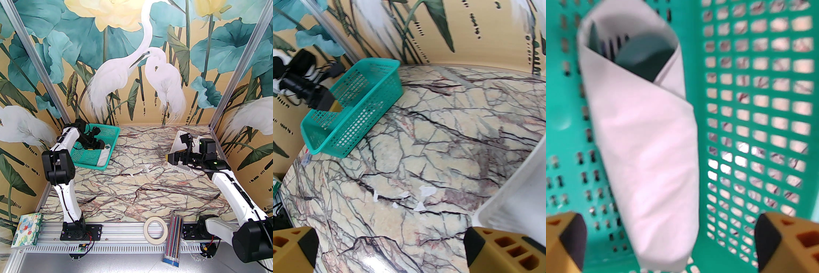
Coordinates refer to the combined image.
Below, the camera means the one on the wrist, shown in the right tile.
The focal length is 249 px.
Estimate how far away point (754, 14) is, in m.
0.123
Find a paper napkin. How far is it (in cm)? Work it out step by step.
Pixel: (641, 146)
Edges: (595, 138), (695, 118)
Size in pixels = sqrt((695 - 595)^2 + (138 - 118)^2) = 102 px
True size ≈ 6.3 cm
Distance from the camera = focal length * true size / size in pixels = 249 * 6.3 / 102 = 15.4 cm
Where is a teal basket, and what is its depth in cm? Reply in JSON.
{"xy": [763, 35], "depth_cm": 12.1}
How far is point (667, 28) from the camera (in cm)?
15.2
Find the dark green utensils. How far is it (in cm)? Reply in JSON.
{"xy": [643, 54], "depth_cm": 14.7}
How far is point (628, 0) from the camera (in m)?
0.145
